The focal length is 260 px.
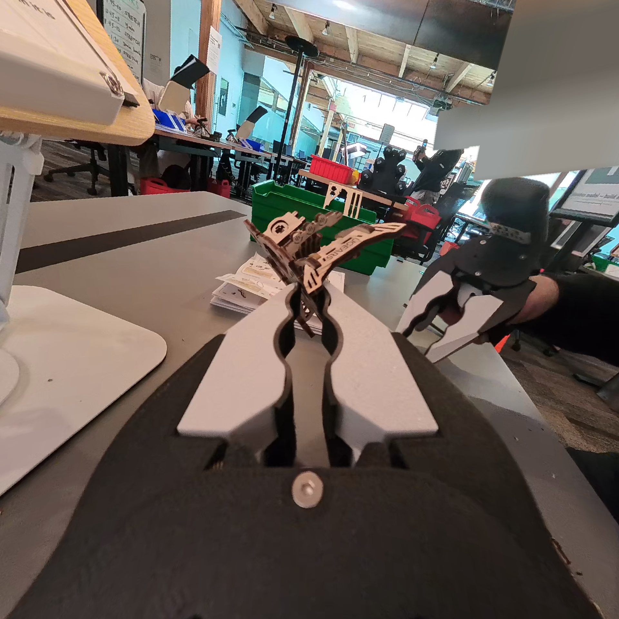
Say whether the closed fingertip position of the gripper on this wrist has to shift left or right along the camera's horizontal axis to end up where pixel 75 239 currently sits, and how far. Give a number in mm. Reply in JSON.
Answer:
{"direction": "left", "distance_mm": 308}

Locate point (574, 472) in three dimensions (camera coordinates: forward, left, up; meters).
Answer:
(0.239, -0.244, -0.150)

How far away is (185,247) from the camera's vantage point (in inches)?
16.41

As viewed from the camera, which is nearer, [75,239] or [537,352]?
[75,239]

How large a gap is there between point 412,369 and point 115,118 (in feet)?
0.705

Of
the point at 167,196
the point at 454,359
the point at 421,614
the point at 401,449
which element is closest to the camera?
the point at 421,614

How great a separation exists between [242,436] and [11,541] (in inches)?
5.57

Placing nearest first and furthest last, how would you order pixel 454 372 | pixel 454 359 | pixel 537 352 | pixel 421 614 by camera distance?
1. pixel 421 614
2. pixel 454 372
3. pixel 454 359
4. pixel 537 352

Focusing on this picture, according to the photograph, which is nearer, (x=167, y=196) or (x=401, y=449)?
(x=401, y=449)

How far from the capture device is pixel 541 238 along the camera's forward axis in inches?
9.64

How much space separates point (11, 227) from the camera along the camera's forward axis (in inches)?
6.42

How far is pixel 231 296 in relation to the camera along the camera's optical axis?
31.2 centimetres

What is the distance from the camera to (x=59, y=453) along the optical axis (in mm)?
143

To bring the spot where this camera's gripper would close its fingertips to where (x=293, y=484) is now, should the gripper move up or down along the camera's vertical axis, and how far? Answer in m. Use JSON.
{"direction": "down", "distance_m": 0.049}

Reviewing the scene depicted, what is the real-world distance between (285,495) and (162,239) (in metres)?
0.460

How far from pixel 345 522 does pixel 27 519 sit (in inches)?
6.52

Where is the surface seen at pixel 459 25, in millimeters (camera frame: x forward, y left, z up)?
(3047, -1765, 3335)

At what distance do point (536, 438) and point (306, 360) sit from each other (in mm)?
248

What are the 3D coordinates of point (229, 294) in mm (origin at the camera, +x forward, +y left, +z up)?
(314, 97, 19)

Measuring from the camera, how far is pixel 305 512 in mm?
46

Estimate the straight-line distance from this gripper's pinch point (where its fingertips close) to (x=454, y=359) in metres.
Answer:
0.295

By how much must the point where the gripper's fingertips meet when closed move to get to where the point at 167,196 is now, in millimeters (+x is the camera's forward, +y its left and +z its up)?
(484, 348, 262)

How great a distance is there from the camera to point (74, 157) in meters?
3.303

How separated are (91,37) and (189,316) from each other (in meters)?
0.214

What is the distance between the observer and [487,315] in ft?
0.815

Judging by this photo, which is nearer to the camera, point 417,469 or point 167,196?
point 417,469

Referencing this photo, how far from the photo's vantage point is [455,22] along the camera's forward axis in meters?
3.042
